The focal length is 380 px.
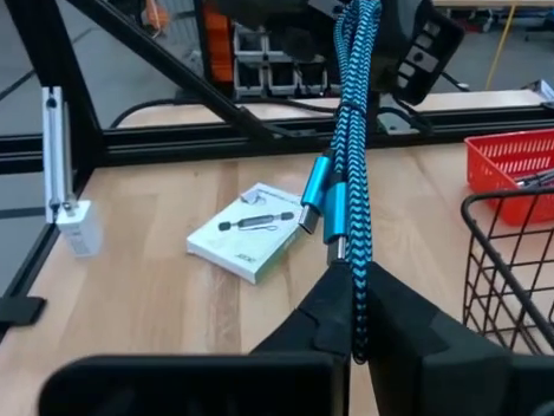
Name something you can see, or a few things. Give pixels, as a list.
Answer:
- folded cable (349, 138)

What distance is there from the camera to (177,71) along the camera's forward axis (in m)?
0.451

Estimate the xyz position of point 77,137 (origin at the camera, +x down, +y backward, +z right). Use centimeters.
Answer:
(-8.5, -48.5, -23.8)

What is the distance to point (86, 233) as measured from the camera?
0.381m

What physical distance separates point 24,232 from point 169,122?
1525 millimetres

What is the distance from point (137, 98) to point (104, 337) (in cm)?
295.3

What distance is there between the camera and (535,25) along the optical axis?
4.204m

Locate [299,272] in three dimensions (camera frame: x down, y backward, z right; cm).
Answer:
(6.0, -35.9, 2.2)

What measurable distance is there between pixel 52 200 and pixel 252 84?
1858 millimetres

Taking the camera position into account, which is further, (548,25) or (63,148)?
(548,25)

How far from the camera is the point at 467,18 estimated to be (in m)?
4.304

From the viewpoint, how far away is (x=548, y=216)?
391mm

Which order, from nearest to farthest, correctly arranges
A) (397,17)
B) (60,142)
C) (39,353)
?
(397,17) < (39,353) < (60,142)

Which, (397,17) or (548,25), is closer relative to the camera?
(397,17)

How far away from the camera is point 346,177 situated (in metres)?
0.115

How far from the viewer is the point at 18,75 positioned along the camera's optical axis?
10.867 feet

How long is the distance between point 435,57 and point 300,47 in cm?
9.2

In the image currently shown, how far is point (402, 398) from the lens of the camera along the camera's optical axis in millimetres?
64
